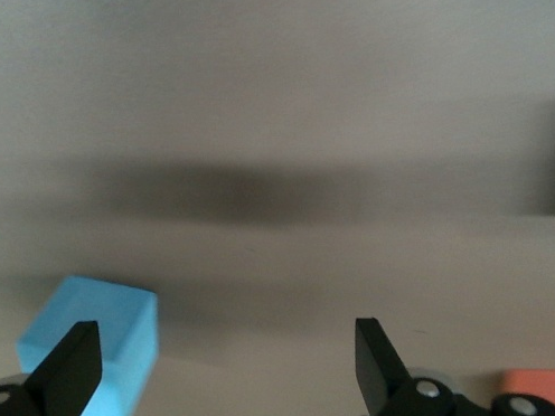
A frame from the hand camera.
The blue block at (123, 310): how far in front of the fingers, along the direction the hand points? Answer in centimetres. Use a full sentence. The fingertips would come level with the blue block at (123, 310) after a forward move of 9.7 centimetres.
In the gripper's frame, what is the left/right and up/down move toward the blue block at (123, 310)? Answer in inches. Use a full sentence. Aligning the claw with the blue block at (123, 310) in the tool frame takes 2.7 inches to the left and 1.5 inches down.
